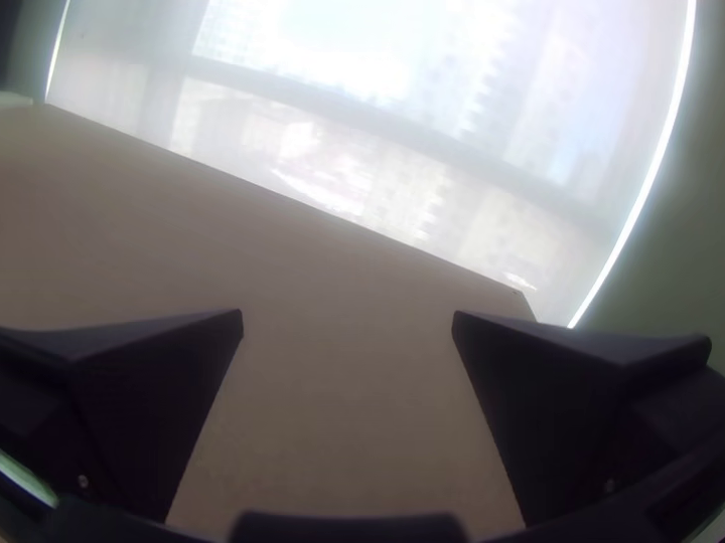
> Let me know the depth of the spot at pixel x=400, y=478. [inches] Number only.
7.9
> Kindly provide the distance between the spot at pixel x=400, y=478 and the spot at pixel x=487, y=498. [inches] Number only.
2.7
> Please report the distance between the lens and the spot at pixel x=540, y=116. [inches] Number only.
24.2
> Does the spot at pixel x=487, y=498 appear deeper in the image than the spot at pixel x=614, y=129? (yes/no)
No
> Find the distance between the spot at pixel x=421, y=155 and the camera. [inches] Number only.
27.7
> farther from camera: the spot at pixel x=195, y=268 or the spot at pixel x=474, y=443?
spot at pixel x=195, y=268
